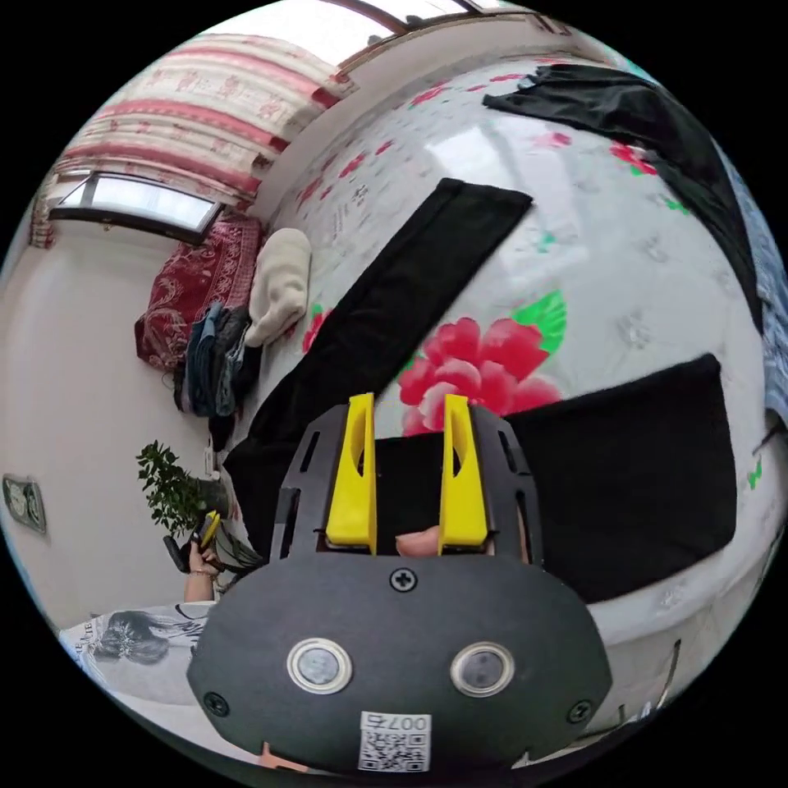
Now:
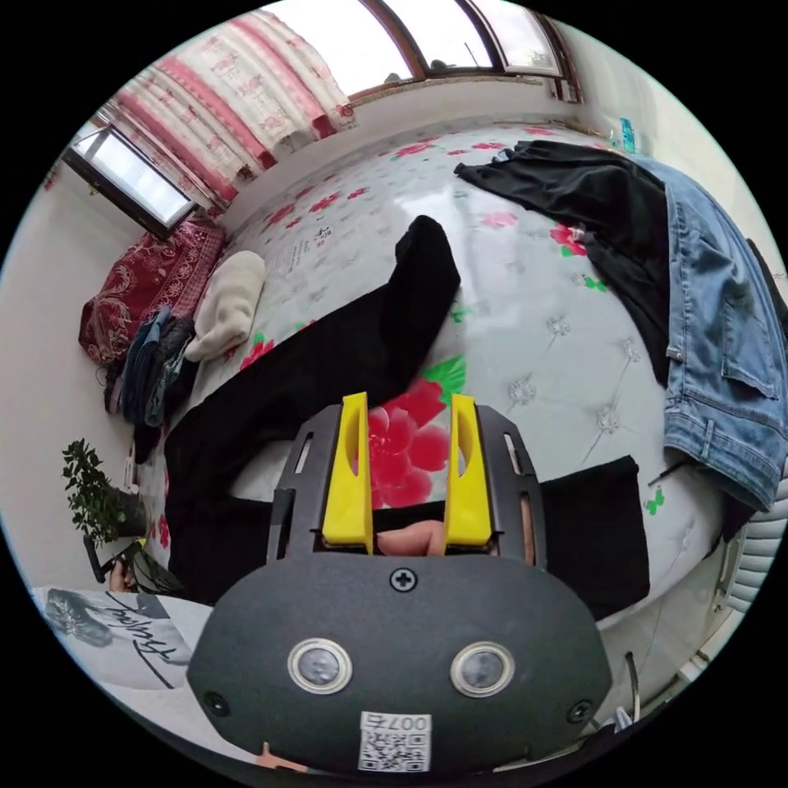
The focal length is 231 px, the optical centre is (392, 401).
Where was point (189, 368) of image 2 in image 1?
[252, 353]
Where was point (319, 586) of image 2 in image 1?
on the gripper
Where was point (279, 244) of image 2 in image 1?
[317, 215]
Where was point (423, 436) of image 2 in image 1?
[524, 393]
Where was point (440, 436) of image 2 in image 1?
[547, 390]
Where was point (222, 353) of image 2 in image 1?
[282, 333]
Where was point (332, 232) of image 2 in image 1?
[370, 189]
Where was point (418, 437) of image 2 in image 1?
[518, 396]
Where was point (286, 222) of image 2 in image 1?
[319, 194]
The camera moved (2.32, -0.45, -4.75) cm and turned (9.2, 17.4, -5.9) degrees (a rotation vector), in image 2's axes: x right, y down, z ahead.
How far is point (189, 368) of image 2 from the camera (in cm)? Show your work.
In image 1: (252, 353)
Lens distortion: too large to triangulate
Depth: about 60.1 cm
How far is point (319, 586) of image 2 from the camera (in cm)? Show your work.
In image 1: it moves with the camera, so can't triangulate
Depth: about 4.2 cm
